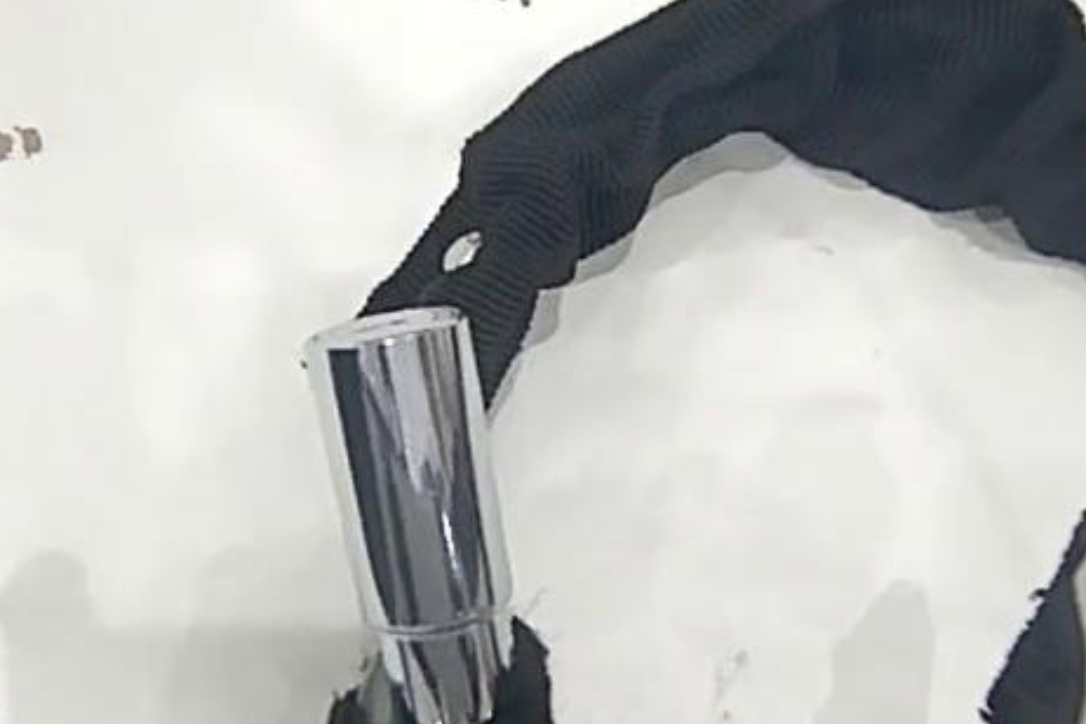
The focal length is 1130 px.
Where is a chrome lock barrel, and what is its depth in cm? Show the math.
Position in the image: (412, 490)
Edges: (345, 538), (497, 508)
Apparent size = √((497 - 345)² + (538 - 508)²) = 155 px
Real size ≈ 1.6 cm
Distance = focal length · real size / apparent size = 1130 · 1.6 / 155 = 11.7 cm
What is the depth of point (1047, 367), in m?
0.16
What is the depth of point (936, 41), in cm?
15.3
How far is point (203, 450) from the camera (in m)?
0.16
